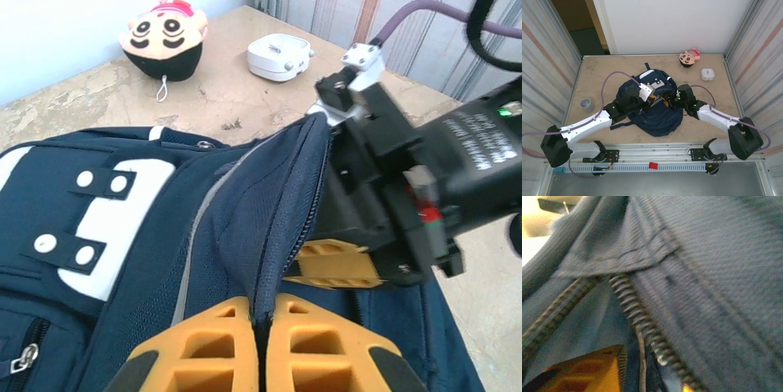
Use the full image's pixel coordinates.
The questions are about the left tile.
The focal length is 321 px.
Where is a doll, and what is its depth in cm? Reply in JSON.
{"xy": [163, 37], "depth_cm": 46.5}
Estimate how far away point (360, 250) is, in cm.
12.9
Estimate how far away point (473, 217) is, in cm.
13.2
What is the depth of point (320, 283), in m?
0.162
